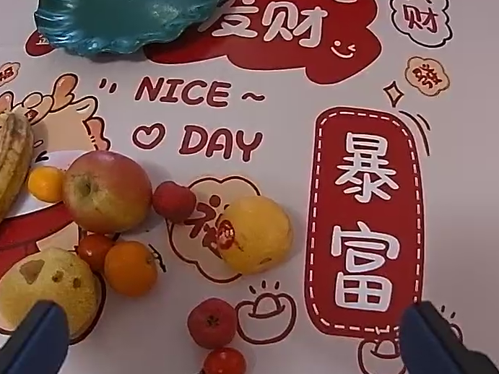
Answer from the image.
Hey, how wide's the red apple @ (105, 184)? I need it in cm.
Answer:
Approx. 6.8 cm
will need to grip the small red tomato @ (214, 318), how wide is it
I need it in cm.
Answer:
Approx. 3.4 cm
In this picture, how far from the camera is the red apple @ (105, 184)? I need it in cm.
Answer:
Approx. 30.7 cm
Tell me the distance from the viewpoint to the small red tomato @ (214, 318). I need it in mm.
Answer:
Approx. 284 mm
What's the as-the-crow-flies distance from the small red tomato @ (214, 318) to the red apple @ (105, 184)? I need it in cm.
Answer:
Approx. 12.1 cm
